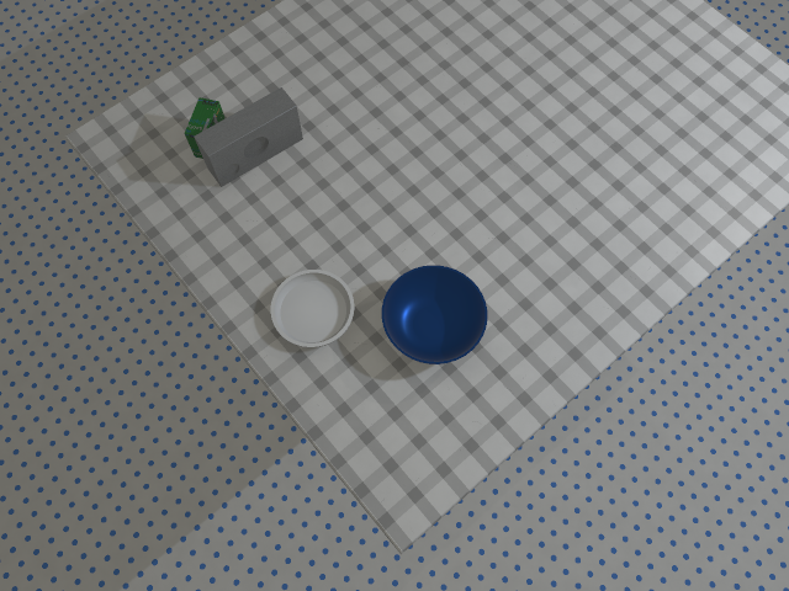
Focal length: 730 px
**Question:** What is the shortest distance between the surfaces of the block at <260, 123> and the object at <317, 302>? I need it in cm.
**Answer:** 18 cm

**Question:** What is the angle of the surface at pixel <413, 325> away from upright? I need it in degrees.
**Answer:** 87°

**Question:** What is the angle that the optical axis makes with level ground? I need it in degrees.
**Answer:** 68°

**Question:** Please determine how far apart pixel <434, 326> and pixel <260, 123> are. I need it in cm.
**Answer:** 35 cm

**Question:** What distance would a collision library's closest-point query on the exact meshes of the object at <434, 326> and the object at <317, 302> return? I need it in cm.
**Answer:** 4 cm

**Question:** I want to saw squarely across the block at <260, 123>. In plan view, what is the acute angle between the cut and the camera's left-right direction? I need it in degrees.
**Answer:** 54°

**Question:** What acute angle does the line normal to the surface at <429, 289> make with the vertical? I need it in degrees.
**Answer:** 44°

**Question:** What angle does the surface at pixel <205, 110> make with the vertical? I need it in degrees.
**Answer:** 90°

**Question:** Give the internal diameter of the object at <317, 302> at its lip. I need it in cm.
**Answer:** 10 cm

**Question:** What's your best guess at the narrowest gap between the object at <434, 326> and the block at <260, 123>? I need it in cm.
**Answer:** 27 cm

